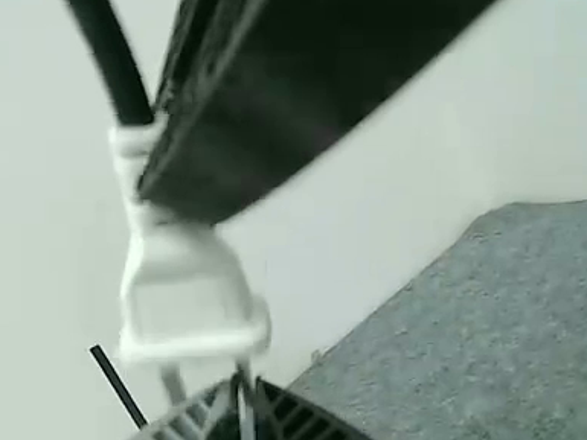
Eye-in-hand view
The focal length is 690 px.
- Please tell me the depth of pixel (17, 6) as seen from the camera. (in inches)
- About 20.4 inches from the camera.
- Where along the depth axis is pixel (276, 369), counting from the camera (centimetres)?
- Roughly 61.8 centimetres from the viewpoint.
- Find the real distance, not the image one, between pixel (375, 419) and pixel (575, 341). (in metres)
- approx 0.156 metres
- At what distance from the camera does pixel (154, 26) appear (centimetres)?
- 57.8 centimetres from the camera.
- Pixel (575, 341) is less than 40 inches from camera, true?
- Yep.
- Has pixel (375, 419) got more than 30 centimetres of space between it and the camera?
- Yep.
